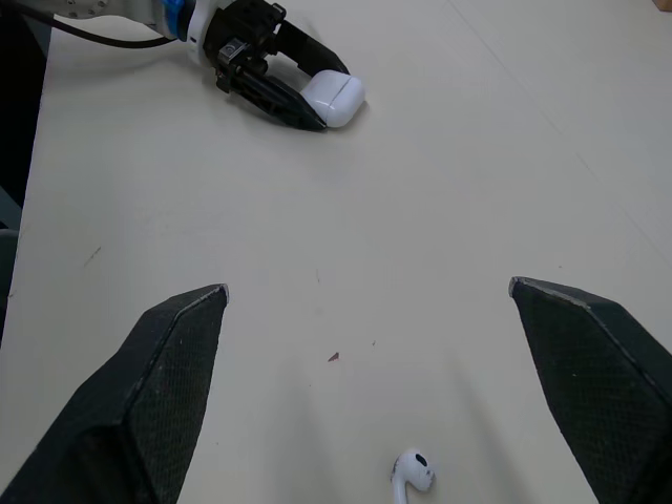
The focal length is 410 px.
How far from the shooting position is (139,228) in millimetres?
254

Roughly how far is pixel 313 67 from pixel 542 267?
0.760ft

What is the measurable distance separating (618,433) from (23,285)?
10.97 inches

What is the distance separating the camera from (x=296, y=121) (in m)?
0.304

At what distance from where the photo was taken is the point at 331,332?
221 millimetres

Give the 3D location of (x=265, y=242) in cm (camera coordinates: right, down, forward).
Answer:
(-4.4, -0.7, 25.1)

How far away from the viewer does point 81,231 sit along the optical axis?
251 mm

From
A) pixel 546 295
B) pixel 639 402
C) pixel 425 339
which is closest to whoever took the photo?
pixel 639 402

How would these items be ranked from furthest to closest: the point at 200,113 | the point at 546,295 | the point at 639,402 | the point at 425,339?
the point at 200,113 → the point at 425,339 → the point at 546,295 → the point at 639,402

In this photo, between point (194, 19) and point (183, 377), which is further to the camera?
point (194, 19)

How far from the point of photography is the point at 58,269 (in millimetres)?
237

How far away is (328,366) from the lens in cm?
21.0

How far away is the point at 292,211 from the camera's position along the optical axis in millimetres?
265

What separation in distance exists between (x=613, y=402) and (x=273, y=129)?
28.2cm

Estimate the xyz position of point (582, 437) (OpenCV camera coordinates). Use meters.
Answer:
(0.045, 0.034, 0.075)

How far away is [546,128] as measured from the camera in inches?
12.83

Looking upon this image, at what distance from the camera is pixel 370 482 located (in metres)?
0.182

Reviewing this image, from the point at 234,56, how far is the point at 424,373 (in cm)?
24.8

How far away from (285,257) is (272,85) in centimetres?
13.4

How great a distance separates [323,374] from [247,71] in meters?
0.219

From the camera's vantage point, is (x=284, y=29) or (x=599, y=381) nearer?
(x=599, y=381)

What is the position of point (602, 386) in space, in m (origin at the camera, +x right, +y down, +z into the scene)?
(0.045, 0.023, 0.070)

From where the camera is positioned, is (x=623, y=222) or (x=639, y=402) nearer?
(x=639, y=402)
